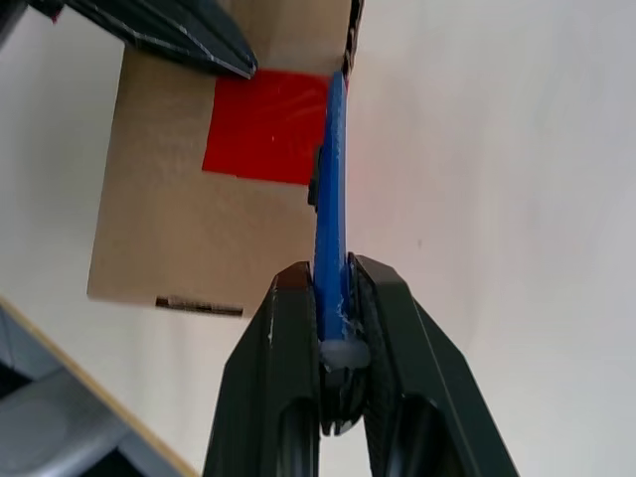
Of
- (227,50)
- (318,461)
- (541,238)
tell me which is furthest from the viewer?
(541,238)

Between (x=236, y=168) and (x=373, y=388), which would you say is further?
(x=236, y=168)

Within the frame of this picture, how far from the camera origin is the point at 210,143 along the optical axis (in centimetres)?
14.9

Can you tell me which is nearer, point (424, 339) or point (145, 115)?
point (424, 339)

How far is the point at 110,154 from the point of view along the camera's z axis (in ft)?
0.50

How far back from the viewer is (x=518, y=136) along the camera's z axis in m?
0.21

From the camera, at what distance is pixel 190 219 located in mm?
150

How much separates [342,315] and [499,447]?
0.03m

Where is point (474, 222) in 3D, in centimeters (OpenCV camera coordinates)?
(8.7, -0.9, 20.9)

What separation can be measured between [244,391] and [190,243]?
0.10 m

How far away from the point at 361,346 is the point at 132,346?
186 mm

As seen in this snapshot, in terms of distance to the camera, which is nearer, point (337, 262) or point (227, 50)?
point (337, 262)

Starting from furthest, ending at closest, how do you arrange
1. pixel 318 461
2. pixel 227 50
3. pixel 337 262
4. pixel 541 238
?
1. pixel 541 238
2. pixel 227 50
3. pixel 337 262
4. pixel 318 461

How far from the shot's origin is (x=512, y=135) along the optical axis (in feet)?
0.69

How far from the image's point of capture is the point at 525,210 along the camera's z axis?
0.21m

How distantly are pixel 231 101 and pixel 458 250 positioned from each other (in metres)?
0.14

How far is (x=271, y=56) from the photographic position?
14.8 cm

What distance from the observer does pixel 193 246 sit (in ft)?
0.49

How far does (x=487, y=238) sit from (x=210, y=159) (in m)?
0.15

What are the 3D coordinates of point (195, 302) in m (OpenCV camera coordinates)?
(-0.044, 0.024, 0.149)

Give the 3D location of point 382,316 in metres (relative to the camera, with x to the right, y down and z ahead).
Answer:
(0.012, 0.014, 0.069)

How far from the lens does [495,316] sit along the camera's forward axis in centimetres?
20.8
